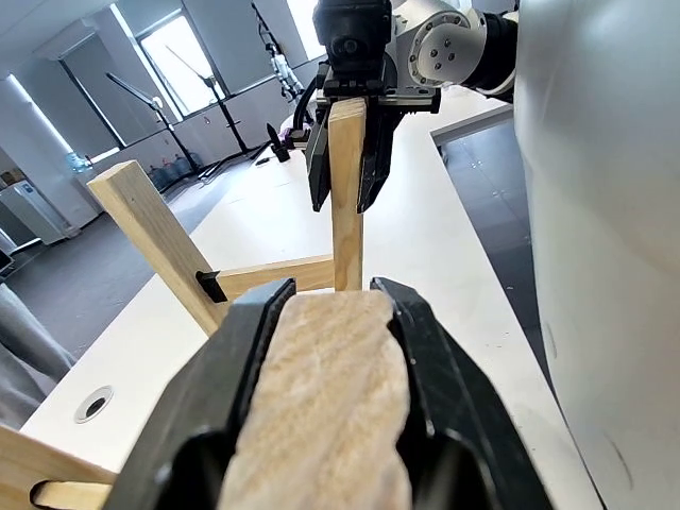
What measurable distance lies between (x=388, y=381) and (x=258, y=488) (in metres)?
0.027

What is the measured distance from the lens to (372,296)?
0.258ft

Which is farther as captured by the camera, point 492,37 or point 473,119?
point 473,119

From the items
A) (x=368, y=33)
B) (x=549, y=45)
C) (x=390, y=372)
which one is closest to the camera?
(x=390, y=372)

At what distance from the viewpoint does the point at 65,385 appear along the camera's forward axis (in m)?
0.466

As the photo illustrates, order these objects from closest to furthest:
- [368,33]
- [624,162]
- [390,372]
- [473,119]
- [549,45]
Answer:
1. [390,372]
2. [624,162]
3. [549,45]
4. [368,33]
5. [473,119]

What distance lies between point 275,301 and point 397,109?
0.636ft

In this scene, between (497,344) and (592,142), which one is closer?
(592,142)

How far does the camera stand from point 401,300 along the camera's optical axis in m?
0.078

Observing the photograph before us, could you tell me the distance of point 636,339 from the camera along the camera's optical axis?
9.9 centimetres

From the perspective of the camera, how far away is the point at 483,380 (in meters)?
0.060

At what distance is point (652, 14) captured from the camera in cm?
7.3

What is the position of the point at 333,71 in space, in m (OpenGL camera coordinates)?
(-0.005, 0.134, -0.217)

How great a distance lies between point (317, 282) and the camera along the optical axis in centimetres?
26.0

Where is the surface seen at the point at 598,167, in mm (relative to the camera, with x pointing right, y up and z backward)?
(77, 31, -96)

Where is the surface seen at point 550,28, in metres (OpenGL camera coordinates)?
(0.071, 0.082, -0.108)

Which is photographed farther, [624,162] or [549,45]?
[549,45]

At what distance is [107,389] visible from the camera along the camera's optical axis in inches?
16.86

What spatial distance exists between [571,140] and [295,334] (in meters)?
0.108

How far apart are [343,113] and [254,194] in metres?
0.774

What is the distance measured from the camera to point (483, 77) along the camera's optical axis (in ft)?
0.918

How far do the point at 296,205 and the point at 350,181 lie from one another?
56.7 cm
